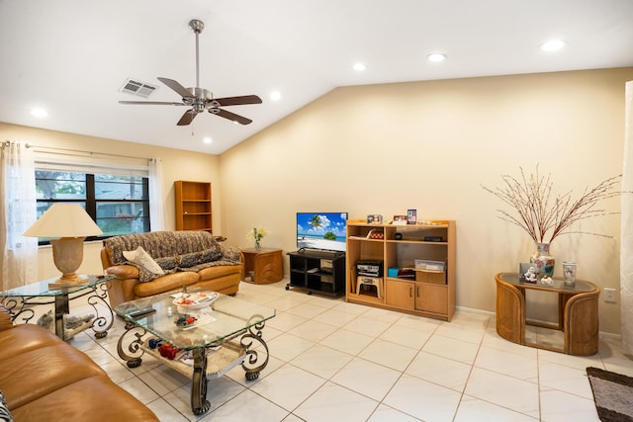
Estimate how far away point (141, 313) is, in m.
2.434
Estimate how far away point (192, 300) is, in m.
2.473
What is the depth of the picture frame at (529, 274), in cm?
282.4
